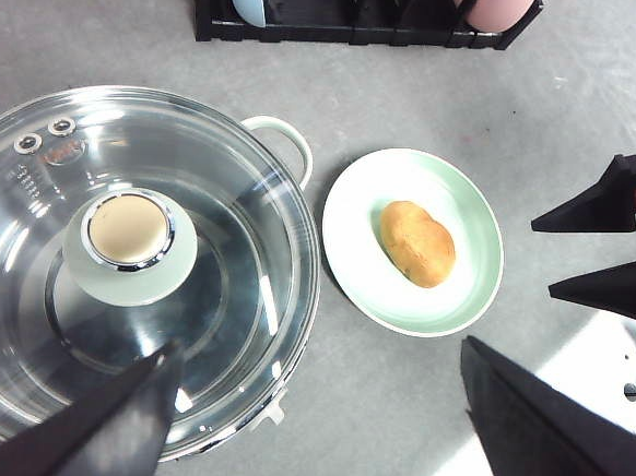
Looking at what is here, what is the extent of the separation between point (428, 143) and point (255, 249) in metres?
0.27

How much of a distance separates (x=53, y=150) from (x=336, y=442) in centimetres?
33.1

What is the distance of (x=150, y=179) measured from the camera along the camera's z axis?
42.6 centimetres

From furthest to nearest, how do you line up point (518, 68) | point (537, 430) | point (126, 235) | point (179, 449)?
point (518, 68)
point (179, 449)
point (126, 235)
point (537, 430)

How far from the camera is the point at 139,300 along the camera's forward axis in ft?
0.93

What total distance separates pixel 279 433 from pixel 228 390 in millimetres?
138

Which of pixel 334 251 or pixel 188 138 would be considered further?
pixel 334 251

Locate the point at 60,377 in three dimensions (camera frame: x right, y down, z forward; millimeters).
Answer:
(-187, 101, 368)

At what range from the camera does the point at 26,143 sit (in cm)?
32.2

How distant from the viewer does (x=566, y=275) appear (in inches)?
22.84

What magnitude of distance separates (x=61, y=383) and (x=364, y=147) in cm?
37.3

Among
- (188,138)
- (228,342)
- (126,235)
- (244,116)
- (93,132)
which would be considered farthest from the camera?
(244,116)

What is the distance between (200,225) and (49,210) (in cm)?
11.7

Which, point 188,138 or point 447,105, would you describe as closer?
point 188,138

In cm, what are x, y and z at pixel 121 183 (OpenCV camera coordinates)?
(-15.9, -4.4, 40.7)

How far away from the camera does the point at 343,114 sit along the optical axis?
1.872 feet

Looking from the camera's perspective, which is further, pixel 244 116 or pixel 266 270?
pixel 244 116

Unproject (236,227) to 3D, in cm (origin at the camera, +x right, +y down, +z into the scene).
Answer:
(-7.2, -0.9, 43.9)

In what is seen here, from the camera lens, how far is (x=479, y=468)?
0.48m

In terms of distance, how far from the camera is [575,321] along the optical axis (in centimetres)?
56.1

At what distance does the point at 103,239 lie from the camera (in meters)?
0.26

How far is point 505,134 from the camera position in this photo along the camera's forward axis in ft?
2.05

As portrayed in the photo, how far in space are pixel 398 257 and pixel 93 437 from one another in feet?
1.42
